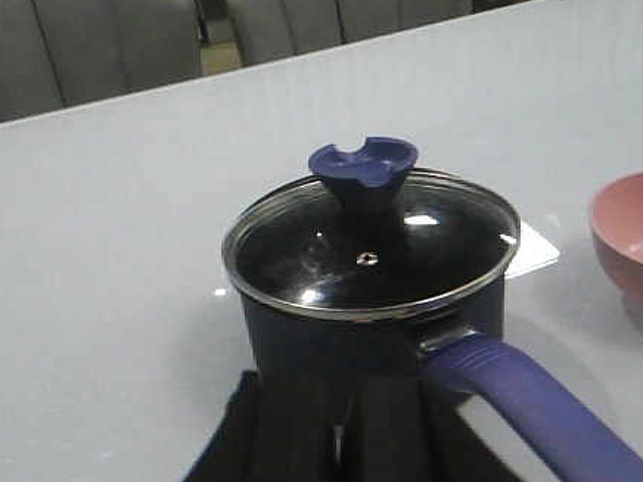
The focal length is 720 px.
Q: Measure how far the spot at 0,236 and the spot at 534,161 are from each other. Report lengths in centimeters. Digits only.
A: 47.5
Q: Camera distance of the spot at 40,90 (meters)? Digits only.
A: 1.284
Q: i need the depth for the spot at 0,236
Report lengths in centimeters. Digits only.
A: 63.8
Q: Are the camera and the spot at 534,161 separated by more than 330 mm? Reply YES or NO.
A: YES
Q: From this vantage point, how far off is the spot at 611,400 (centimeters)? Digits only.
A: 40.7
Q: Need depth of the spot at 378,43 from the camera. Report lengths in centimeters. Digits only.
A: 96.8
